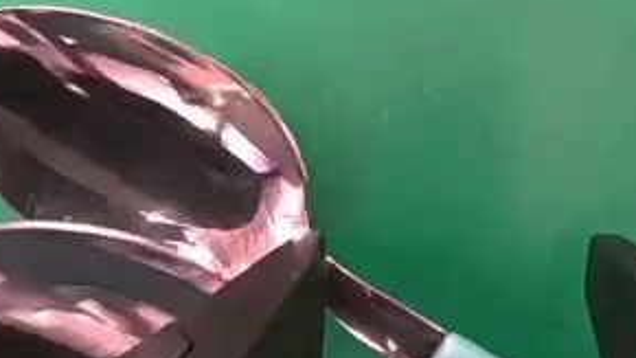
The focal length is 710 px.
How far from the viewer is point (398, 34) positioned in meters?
0.117

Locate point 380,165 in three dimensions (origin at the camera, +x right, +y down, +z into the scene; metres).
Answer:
(0.011, -0.002, 0.118)

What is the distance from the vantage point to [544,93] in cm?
11.4

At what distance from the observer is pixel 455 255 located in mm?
117

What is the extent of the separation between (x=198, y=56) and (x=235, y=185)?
2.1 cm

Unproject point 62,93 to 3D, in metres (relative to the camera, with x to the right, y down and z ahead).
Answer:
(-0.039, -0.013, 0.114)

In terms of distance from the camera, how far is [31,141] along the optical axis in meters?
0.117

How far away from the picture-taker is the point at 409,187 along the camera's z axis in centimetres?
11.8

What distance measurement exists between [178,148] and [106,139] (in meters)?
0.012

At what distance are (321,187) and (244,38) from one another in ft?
0.092

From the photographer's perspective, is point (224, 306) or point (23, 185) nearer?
point (224, 306)

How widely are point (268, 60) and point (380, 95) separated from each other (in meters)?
0.020

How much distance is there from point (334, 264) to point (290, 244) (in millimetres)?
18

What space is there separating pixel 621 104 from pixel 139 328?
3.32 inches

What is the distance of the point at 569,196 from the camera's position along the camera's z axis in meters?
0.114

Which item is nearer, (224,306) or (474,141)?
(224,306)

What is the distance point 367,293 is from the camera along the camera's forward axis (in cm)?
11.7

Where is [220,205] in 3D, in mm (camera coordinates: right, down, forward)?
(-15, 4, 114)

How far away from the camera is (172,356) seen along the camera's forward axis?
0.070m

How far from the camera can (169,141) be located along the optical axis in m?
0.113
